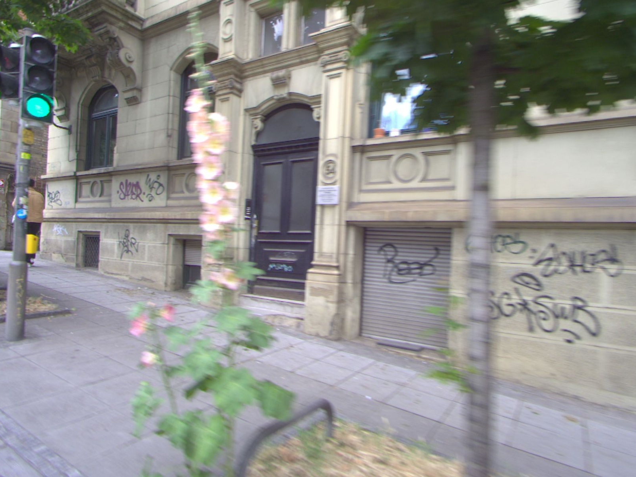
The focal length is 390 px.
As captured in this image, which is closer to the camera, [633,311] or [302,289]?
[633,311]

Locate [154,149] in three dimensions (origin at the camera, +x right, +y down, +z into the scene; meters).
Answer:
(-3.19, -1.67, 7.80)

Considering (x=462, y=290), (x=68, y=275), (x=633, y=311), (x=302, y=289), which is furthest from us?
(x=68, y=275)

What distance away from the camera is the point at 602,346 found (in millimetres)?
3766

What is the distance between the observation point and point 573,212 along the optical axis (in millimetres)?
3872

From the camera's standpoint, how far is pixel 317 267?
5.41m

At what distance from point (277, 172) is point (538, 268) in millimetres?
4579

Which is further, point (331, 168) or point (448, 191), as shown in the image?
point (331, 168)

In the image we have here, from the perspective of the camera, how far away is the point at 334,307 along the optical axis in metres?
5.15

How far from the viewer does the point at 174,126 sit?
7.68m

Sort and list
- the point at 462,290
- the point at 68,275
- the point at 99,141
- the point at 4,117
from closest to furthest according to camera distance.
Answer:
the point at 462,290 < the point at 68,275 < the point at 99,141 < the point at 4,117

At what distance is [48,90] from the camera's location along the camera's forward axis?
4.15 meters

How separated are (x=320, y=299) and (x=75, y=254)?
22.6 feet

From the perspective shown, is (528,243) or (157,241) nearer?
(528,243)

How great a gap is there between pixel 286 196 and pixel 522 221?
346cm

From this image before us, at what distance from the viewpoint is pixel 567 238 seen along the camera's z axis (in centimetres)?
398

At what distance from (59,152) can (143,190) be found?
3626 millimetres

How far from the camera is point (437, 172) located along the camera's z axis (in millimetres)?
4849

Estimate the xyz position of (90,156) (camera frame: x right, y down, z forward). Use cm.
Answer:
(-542, -189, 957)

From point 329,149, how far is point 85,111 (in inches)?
283

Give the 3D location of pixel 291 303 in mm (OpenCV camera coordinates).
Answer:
(-396, 935, 5876)

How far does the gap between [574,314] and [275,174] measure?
5.02 m

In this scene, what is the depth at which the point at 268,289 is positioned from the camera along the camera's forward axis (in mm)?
6387
